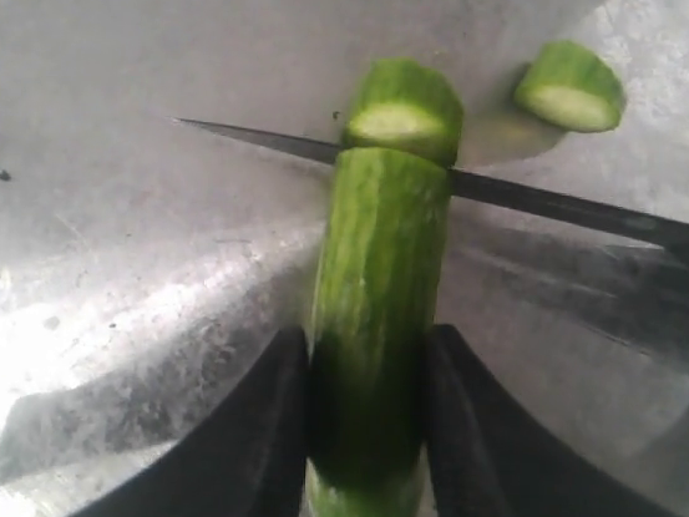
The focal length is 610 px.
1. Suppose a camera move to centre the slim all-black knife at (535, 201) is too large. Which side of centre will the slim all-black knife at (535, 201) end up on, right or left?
left
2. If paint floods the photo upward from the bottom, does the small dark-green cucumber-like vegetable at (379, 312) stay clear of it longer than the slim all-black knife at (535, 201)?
no
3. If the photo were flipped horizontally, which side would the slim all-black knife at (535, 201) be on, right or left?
left
